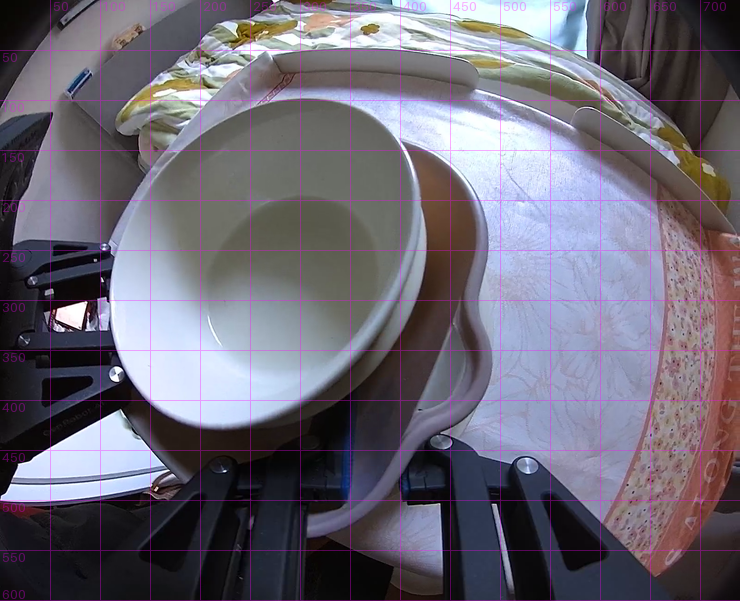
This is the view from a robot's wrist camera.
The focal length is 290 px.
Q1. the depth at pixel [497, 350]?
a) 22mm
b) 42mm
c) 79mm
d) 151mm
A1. d)

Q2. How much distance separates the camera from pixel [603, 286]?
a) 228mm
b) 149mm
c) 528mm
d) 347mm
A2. b)

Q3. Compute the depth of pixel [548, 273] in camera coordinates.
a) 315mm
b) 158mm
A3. b)

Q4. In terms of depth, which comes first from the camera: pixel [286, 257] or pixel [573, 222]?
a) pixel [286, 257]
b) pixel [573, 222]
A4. a)

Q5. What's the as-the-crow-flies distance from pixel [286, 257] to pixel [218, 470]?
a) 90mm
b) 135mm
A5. a)

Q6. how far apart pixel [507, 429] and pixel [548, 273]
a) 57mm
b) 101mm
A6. b)

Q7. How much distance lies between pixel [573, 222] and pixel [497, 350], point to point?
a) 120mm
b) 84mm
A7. a)

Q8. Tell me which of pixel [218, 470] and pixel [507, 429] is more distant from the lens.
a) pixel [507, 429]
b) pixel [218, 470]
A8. a)

